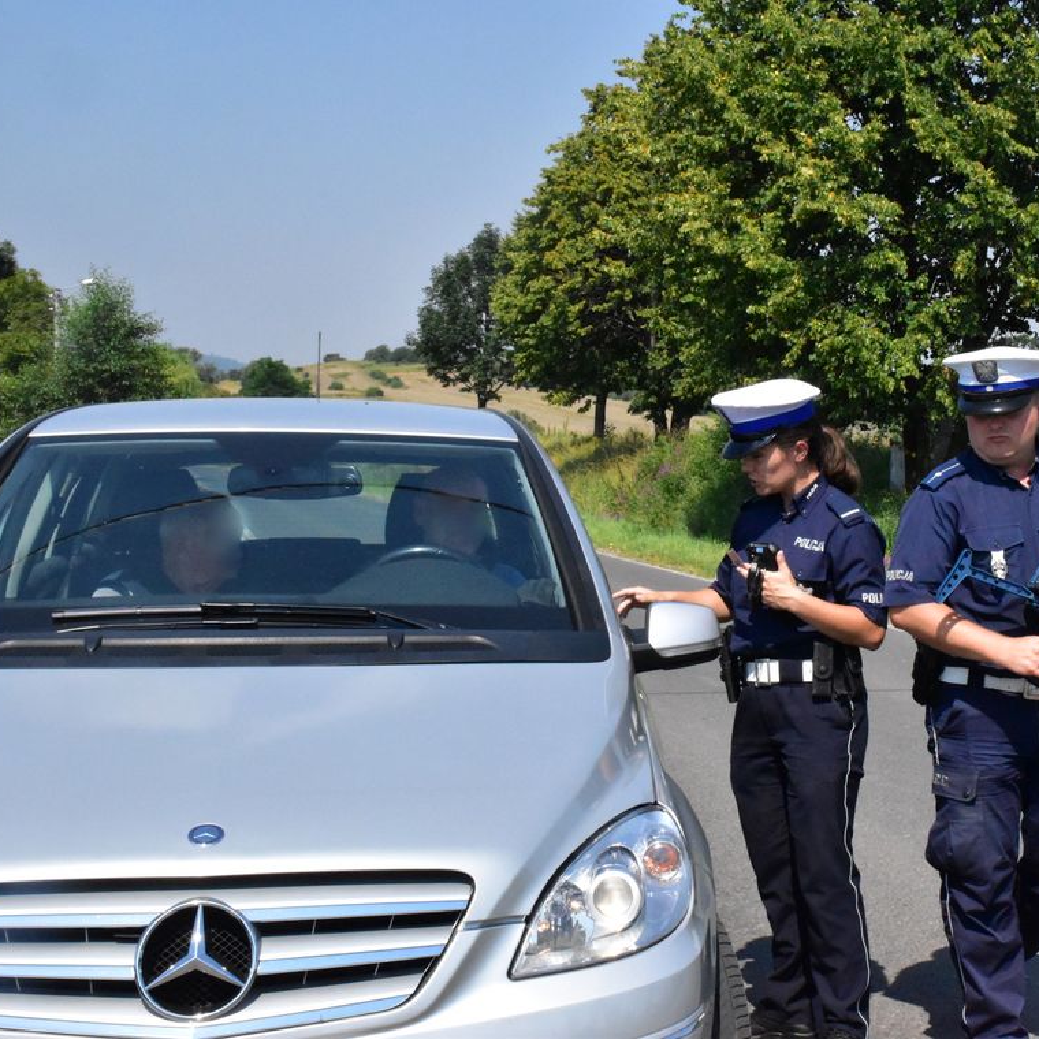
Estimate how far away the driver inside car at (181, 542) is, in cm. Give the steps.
Opposite edges: (103, 578), (234, 575)
Actual size ≈ 33.1 cm
Apparent size = √((234 - 103)² + (578 - 575)²) = 131 px
Focal length ≈ 1640 px
Depth = focal length · actual size / apparent size = 1640 · 33.1 / 131 = 414.4 cm
